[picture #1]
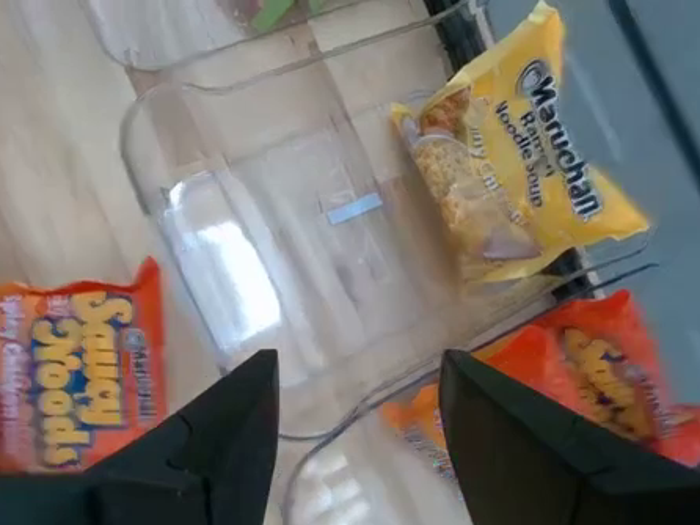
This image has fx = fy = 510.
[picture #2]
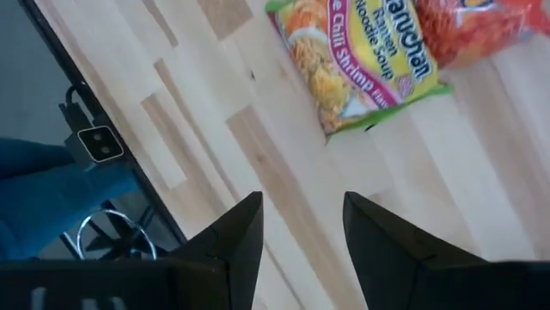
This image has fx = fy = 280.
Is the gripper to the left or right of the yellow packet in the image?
left
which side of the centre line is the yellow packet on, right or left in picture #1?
right
